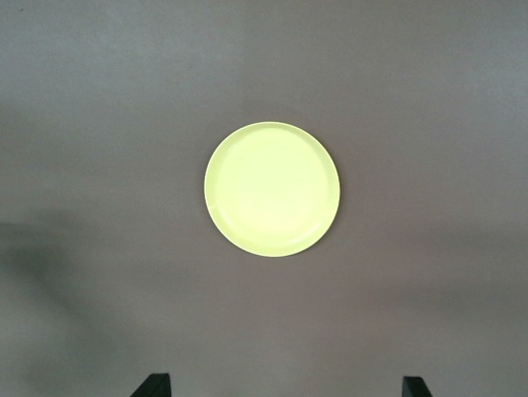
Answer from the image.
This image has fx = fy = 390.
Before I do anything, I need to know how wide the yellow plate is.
About 18.5 centimeters.

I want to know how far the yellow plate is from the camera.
The yellow plate sits about 54.5 centimeters away.

